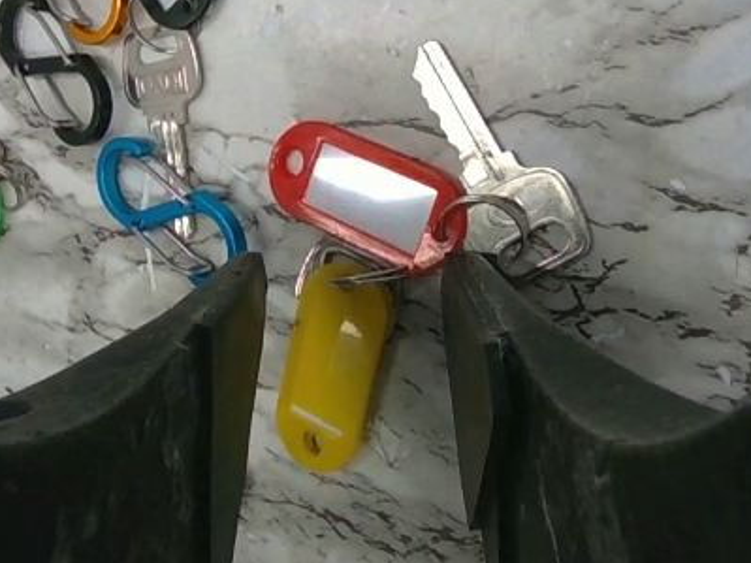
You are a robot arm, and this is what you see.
Prompt: If a robot told to pick up whichever of the red key tag @ [366, 193] or the silver key @ [548, 200] is on the right grabbed the wrong one, which did it grab?
Response: the red key tag

Prompt: After applying np.flipud to the image, which would appear higher, the silver key @ [548, 200] or the yellow key tag @ [343, 322]?
Response: the yellow key tag

Prompt: If this image loads line by line from the top down, which of the yellow key tag @ [343, 322] or the red key tag @ [366, 193] appears on screen first?
Response: the red key tag

Prompt: Hauling the silver key @ [548, 200] over to the yellow key tag @ [343, 322], which side of the silver key @ [548, 200] is the trailing side, right or left?
Response: right

